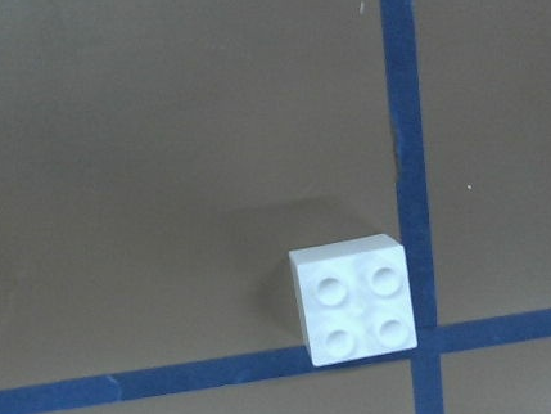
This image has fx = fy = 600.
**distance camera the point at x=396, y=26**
About 19 centimeters.

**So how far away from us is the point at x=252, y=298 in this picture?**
About 19 centimeters.

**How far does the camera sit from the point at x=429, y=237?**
About 19 centimeters.

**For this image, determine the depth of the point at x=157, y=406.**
About 19 centimeters.

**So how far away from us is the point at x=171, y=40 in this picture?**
About 18 centimeters.

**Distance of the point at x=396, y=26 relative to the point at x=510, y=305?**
About 10 centimeters.

